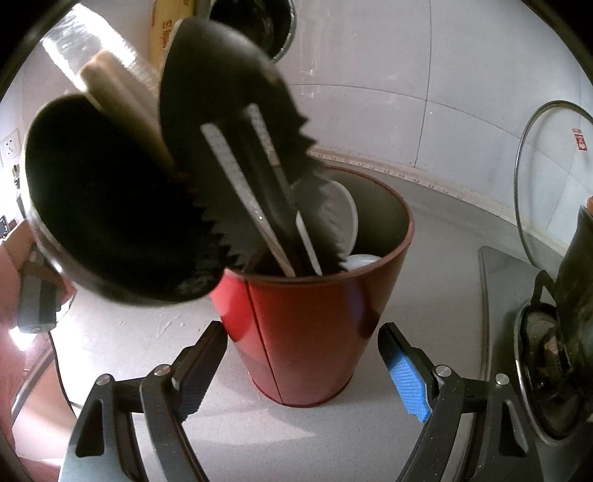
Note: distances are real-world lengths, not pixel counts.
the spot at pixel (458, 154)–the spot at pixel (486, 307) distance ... 332 millimetres
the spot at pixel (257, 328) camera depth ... 83 millimetres
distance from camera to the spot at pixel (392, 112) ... 396 millimetres
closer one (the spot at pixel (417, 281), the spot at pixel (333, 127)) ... The spot at pixel (417, 281)
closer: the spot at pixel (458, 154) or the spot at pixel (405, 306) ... The spot at pixel (405, 306)
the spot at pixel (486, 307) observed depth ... 216 millimetres
